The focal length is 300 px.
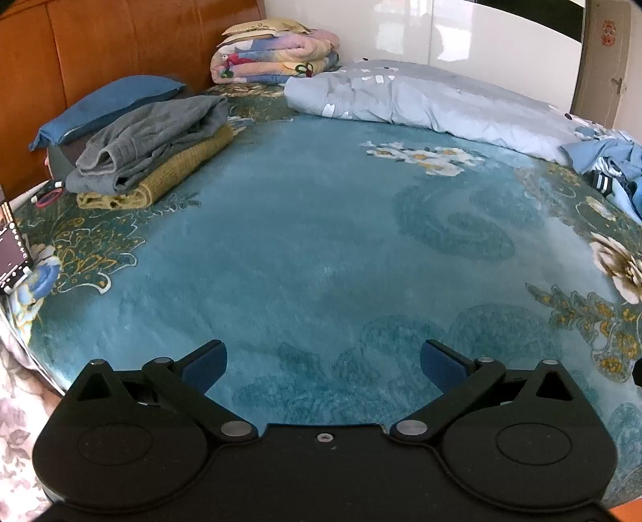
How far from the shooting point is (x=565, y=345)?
0.20 meters

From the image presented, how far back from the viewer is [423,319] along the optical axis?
232 mm

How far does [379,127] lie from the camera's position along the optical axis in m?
0.59

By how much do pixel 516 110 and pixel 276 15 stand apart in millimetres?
1650

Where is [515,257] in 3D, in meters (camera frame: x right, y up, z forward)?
(0.209, 0.013, 0.287)

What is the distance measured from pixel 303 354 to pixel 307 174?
0.29m

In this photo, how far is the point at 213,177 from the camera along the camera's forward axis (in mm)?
417

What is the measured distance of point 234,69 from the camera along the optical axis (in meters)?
0.96

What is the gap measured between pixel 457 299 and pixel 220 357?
20.4 centimetres

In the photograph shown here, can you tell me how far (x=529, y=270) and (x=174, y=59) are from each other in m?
1.17

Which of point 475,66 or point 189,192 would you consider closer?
point 189,192

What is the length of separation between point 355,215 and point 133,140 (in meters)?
0.31

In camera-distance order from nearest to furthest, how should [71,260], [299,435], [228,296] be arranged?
[299,435]
[228,296]
[71,260]

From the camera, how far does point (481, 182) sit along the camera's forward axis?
0.42 m

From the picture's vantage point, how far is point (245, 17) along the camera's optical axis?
41.99 inches

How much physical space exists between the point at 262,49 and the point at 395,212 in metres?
0.99

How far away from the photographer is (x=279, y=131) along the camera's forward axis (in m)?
0.57

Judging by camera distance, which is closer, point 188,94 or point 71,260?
point 71,260

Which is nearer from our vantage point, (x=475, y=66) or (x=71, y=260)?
(x=71, y=260)

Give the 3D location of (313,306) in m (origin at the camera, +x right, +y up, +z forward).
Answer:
(-0.011, -0.031, 0.243)

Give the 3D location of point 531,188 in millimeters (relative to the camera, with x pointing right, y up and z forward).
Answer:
(355, 139, 418)

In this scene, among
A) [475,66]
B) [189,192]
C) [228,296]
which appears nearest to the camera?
[228,296]

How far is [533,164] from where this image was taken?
50.3 cm
